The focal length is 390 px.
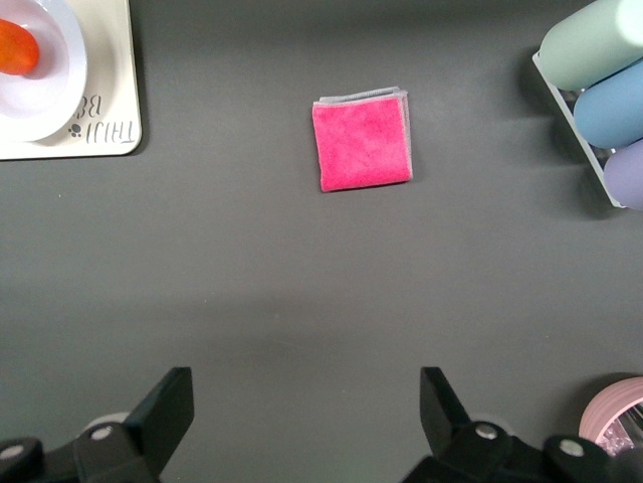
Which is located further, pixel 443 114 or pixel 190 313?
pixel 190 313

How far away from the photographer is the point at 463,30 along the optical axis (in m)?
0.483

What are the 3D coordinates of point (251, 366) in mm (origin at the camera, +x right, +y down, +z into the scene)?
(-111, 189, 593)

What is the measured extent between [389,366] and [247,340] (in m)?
0.214

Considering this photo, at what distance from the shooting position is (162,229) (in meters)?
0.575

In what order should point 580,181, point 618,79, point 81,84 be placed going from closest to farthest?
point 618,79 < point 580,181 < point 81,84

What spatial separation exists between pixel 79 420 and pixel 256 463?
1.007ft

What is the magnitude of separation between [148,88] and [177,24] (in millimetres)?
94

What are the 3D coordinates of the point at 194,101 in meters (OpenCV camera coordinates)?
(-0.181, -0.197, 0.539)

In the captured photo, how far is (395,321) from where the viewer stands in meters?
0.554

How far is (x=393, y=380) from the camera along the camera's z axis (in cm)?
56.8

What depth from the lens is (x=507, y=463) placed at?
0.095 metres

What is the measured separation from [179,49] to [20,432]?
26.95 inches

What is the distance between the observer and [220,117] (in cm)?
53.8

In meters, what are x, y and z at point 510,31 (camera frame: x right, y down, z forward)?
(0.231, -0.261, 0.477)

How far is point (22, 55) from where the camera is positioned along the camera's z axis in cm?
52.7

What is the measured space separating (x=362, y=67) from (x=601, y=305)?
44.7 cm

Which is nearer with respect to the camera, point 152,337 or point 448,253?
point 448,253

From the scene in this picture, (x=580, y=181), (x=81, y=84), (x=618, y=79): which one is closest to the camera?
(x=618, y=79)

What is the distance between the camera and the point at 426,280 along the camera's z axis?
1.767 ft

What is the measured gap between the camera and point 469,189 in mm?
513

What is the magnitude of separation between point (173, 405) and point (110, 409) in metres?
0.623
